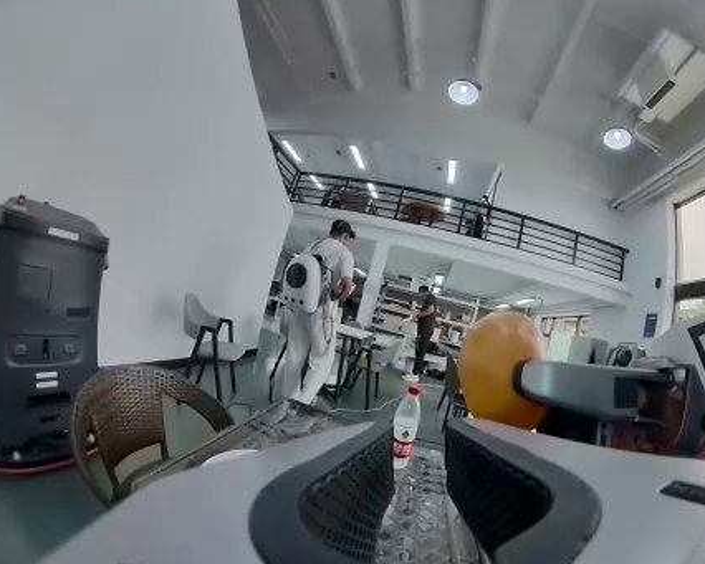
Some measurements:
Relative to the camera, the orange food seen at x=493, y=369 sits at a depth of 5 inches.
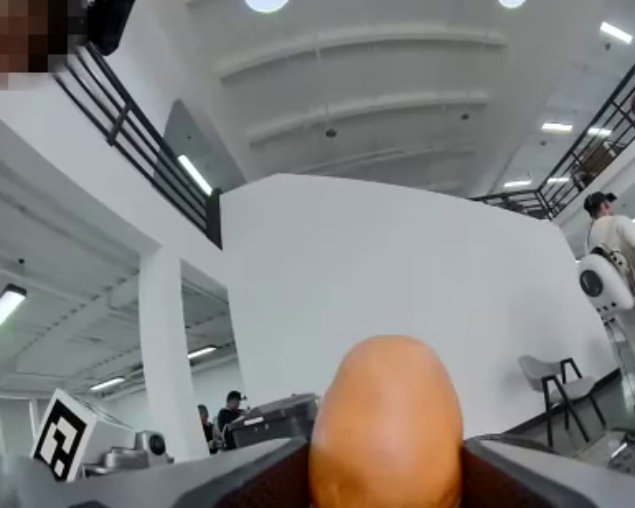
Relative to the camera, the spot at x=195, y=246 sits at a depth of 90 inches.
